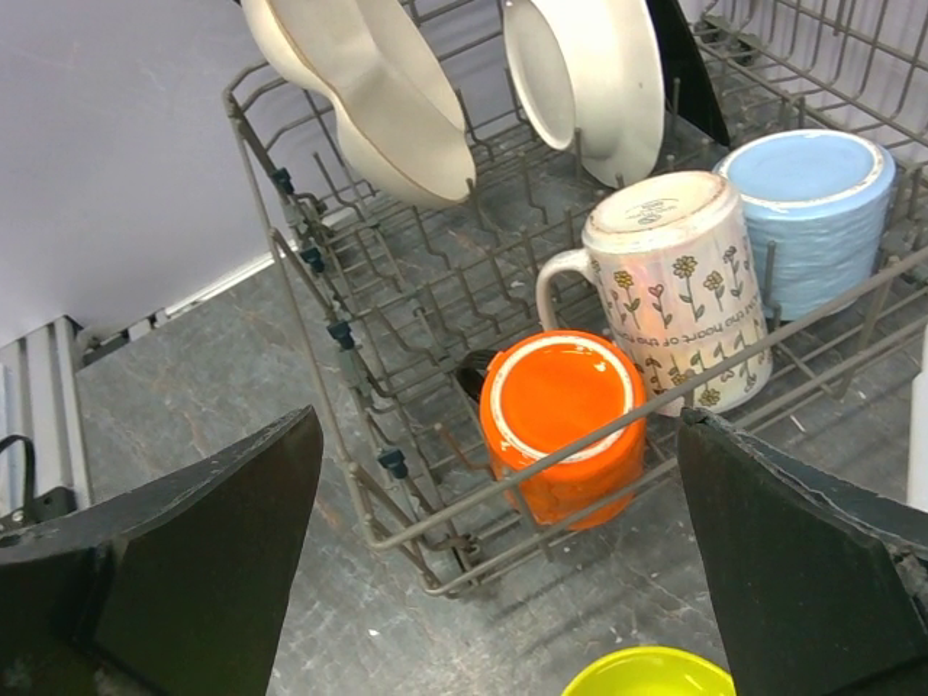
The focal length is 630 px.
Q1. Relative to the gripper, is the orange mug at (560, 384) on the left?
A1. no

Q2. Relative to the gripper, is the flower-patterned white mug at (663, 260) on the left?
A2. no

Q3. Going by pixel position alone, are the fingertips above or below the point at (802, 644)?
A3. above

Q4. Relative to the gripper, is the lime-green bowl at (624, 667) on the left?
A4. no

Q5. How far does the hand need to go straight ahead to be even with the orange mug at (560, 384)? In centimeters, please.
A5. 10.4 cm

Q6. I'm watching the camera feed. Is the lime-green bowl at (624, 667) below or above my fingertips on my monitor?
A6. below

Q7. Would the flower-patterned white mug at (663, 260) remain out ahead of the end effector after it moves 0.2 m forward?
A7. no

